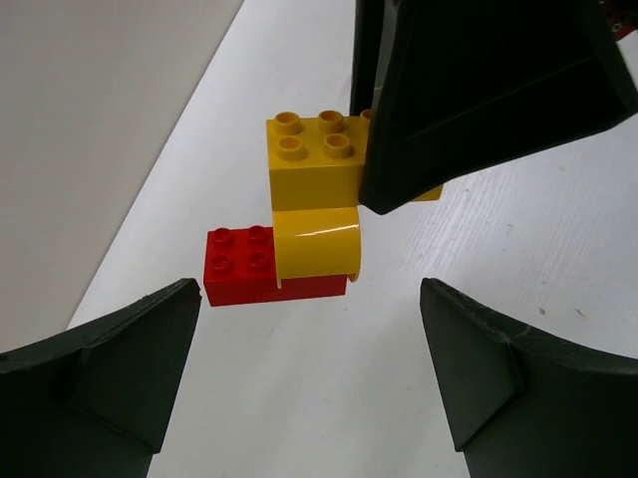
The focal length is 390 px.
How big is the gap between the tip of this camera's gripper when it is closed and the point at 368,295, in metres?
0.23

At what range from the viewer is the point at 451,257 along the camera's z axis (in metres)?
0.36

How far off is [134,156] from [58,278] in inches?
6.83

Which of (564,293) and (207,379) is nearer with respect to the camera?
(564,293)

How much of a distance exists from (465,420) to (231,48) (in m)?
0.54

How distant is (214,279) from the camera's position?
0.536ft

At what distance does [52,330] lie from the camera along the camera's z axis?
1.599 feet

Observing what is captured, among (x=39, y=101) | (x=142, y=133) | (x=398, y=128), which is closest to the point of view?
(x=398, y=128)

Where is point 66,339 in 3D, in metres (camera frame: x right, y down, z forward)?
(-0.059, 0.022, 0.090)

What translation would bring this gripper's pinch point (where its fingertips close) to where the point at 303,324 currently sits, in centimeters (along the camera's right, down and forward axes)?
(-1.3, 6.4, 24.2)

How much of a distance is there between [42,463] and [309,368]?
1.048 feet

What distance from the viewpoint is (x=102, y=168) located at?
45.9 cm

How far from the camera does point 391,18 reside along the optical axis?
0.289 feet

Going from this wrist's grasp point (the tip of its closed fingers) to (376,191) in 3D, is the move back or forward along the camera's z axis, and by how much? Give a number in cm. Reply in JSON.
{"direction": "back", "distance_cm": 1.9}

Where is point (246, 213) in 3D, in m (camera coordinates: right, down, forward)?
(-0.086, -0.035, 0.446)

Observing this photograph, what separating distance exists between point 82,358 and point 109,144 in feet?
1.46

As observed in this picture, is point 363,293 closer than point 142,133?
Yes

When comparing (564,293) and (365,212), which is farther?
(365,212)

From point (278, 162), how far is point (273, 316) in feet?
0.97

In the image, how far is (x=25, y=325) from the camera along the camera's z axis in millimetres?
455

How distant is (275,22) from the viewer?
0.50 m

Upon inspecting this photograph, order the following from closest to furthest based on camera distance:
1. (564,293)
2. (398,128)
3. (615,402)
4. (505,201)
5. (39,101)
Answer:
(615,402), (398,128), (564,293), (505,201), (39,101)

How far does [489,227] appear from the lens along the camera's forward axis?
35.3 cm

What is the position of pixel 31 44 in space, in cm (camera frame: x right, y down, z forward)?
(-26.8, -18.5, 35.6)

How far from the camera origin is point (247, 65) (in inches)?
19.72

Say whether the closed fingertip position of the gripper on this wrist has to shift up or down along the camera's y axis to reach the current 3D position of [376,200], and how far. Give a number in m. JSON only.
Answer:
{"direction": "up", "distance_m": 0.031}

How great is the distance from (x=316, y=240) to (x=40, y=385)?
0.09 m
